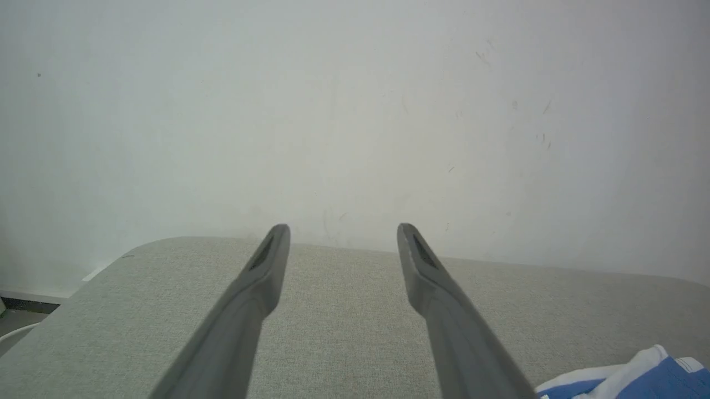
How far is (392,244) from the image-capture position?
0.603m

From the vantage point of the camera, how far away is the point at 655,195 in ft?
1.882

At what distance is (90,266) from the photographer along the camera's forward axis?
613 mm

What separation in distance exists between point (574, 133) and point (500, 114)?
160 mm

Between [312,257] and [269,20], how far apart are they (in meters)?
0.380

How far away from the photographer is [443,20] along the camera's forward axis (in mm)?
437

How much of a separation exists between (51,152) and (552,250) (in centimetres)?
107.0

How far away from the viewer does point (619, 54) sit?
18.09 inches

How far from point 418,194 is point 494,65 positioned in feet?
0.875

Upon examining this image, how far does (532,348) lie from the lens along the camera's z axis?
10.92 inches

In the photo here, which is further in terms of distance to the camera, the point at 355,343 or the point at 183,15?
the point at 183,15

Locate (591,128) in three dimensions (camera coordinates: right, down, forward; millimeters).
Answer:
(459, -124, 512)

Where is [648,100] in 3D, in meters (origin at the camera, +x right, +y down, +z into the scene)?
(0.563, -0.178, 0.491)

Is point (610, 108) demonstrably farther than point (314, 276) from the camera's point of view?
Yes

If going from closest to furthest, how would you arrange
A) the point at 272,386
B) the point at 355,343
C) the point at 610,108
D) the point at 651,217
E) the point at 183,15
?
the point at 272,386 → the point at 355,343 → the point at 183,15 → the point at 610,108 → the point at 651,217

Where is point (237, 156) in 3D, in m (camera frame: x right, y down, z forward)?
(-0.218, -0.069, 0.518)

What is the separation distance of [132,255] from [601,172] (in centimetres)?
85.6

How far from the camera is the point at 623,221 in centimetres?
59.7

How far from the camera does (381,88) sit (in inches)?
18.76

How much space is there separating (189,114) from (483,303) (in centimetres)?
55.4

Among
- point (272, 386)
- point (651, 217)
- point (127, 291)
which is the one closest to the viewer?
point (272, 386)

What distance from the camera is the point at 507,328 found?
30.0cm

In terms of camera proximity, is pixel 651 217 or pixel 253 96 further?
pixel 651 217
